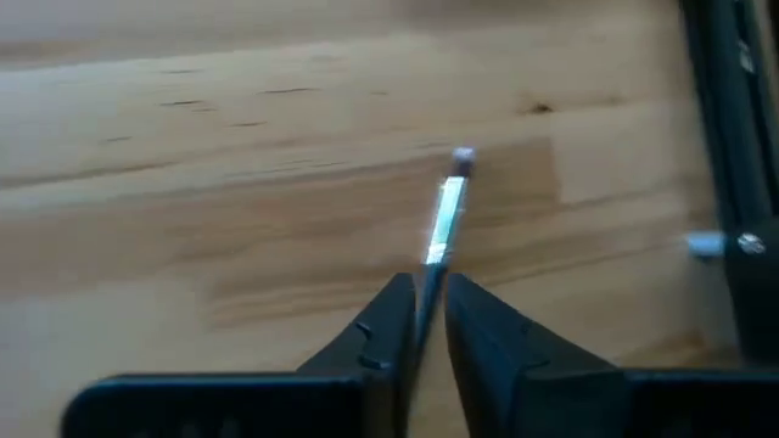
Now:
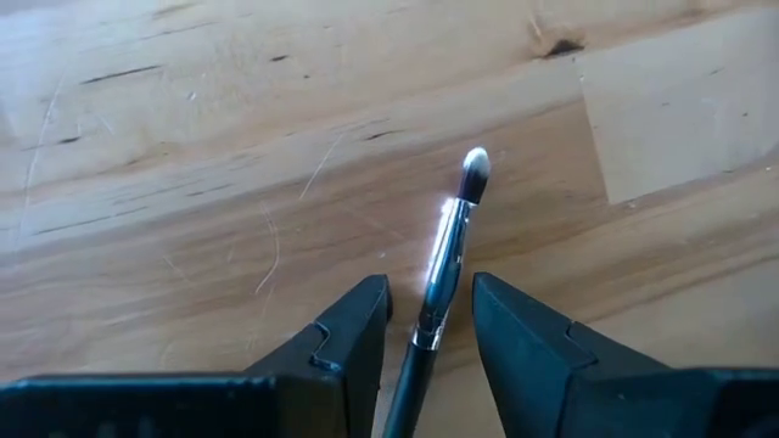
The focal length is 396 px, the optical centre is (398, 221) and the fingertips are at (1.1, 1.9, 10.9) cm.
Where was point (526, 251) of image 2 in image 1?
[508, 224]
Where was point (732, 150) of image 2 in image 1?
[634, 180]
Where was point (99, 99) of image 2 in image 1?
[274, 103]
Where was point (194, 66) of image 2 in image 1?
[330, 91]
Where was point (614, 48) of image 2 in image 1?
[570, 113]
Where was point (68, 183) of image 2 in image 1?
[250, 148]
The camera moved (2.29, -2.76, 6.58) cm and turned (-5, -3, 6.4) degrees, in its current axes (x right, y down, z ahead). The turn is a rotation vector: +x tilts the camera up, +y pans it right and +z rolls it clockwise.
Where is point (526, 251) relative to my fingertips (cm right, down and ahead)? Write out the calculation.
In image 1: (508, 224)
Lens distortion: small
Corrected for the turn = (508, 224) rotated by (5, 3, -6.4) degrees = (529, 175)
Disparity in y = 175 - 251 = -76 px
Pixels from centre = 175 - 221 = -46 px
Depth = (focal length · move down - pixels from centre · move ahead) / disparity = (396 · (-2.76) - (-46) · 6.58) / (-76) = (-1092.96 - (-302.68)) / (-76) = -790.28 / (-76) = 10.4 cm
Right of the camera = (x - centre x) · depth / focal length = (526 - 398) · 10.4 / 396 = 3.4 cm
Down from the camera = (y - centre y) · depth / focal length = (251 - 221) · 10.4 / 396 = 0.8 cm
Offset = (right, down, depth) - fingertips = (3.4, 0.8, 10.4) - (1.1, 1.9, 10.9) = (2.3, -1.1, -0.5) cm
If I closed now, would that point be between the fingertips? maybe
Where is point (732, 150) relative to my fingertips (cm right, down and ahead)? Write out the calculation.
In image 1: (634, 180)
Lens distortion: small
Corrected for the turn = (634, 180) rotated by (5, 3, -6.4) degrees = (659, 114)
Disparity in x = 659 - 732 = -73 px
Pixels from centre = 659 - 398 = 261 px
Depth = (focal length · move right - pixels from centre · move ahead) / disparity = (396 · 2.29 - 261 · 6.58) / (-73) = (906.84 - 1717.38) / (-73) = -810.54 / (-73) = 11.1 cm
Right of the camera = (x - centre x) · depth / focal length = (732 - 398) · 11.1 / 396 = 9.4 cm
Down from the camera = (y - centre y) · depth / focal length = (150 - 221) · 11.1 / 396 = -2.0 cm
Offset = (right, down, depth) - fingertips = (9.4, -2.0, 11.1) - (1.1, 1.9, 10.9) = (8.3, -3.9, 0.2) cm
If I closed now, would that point be between the fingertips? no
